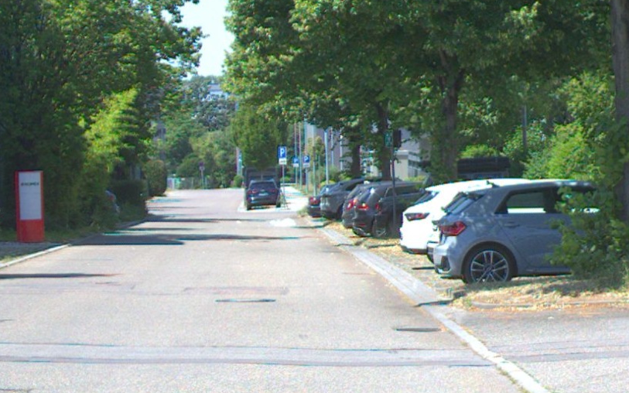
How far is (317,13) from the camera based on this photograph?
59389mm

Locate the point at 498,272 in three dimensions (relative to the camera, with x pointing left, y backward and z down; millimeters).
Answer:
(-2401, -34498, 987)

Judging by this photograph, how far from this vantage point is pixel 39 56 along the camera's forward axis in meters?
71.4

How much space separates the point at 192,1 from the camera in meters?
72.1

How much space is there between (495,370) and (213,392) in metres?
3.22

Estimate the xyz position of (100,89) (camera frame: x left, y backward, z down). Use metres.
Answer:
(5.69, -70.71, -2.82)

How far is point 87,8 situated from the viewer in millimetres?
70721

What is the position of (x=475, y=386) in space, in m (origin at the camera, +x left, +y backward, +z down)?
(-1.23, -20.30, 1.45)

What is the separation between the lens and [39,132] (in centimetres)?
7094

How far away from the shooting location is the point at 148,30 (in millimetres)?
71525

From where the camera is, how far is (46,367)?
2230cm

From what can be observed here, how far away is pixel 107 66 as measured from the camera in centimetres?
7214

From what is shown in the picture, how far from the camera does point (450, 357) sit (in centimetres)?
2397
